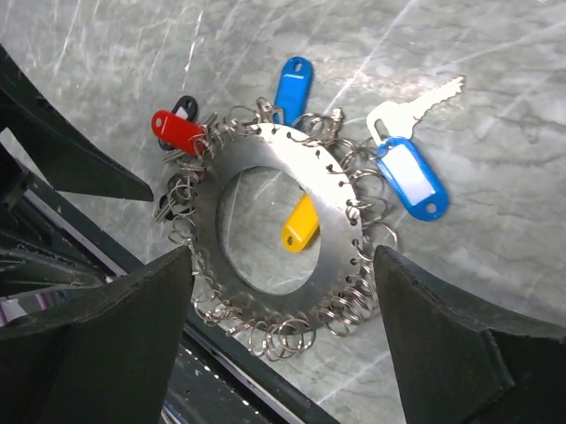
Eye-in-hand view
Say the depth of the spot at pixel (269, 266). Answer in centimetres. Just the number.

25.1

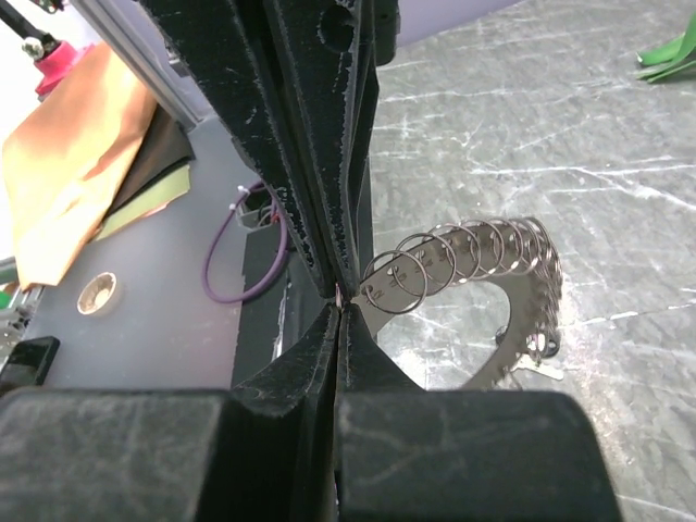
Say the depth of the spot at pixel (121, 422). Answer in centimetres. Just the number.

3.3

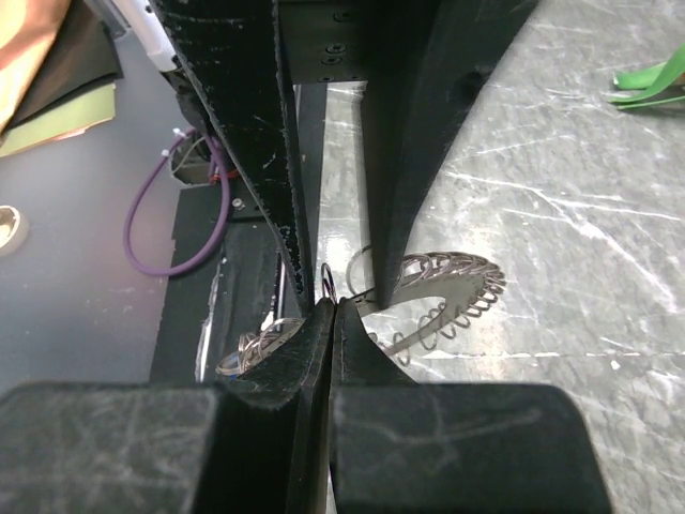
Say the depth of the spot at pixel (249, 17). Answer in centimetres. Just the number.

7.1

